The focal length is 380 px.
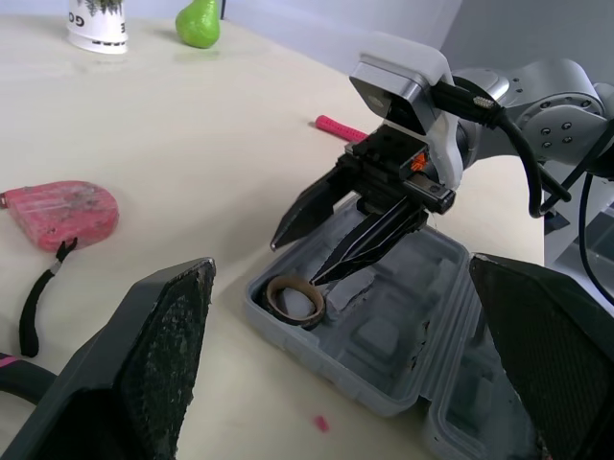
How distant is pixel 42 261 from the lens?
228 millimetres

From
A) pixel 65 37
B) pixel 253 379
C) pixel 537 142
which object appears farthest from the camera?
pixel 65 37

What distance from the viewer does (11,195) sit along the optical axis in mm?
250

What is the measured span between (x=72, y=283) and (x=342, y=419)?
17.3cm

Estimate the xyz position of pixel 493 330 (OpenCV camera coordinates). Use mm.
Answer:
(45, 24, 91)

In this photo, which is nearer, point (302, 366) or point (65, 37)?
point (302, 366)

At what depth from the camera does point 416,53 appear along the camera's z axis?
6.68 inches

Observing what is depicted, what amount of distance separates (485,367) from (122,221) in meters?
0.267

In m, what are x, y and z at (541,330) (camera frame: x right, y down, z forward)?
(0.044, 0.019, 0.072)

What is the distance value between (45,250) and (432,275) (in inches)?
10.64

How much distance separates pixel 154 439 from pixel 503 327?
2.97 inches

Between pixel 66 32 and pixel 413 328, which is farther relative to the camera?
pixel 66 32

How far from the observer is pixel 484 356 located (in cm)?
24.8

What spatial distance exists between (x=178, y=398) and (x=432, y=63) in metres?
0.163

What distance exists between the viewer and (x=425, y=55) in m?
0.168

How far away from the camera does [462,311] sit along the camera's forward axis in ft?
0.885

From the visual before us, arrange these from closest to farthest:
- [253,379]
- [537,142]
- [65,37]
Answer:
[253,379]
[537,142]
[65,37]

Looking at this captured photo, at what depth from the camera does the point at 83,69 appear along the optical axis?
47.0cm

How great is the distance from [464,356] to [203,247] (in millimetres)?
191

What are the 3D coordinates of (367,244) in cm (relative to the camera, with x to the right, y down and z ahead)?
(3.3, 0.7, 21.3)

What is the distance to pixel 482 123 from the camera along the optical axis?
6.71 inches

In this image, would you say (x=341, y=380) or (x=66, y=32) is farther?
(x=66, y=32)

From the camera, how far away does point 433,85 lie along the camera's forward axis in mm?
171
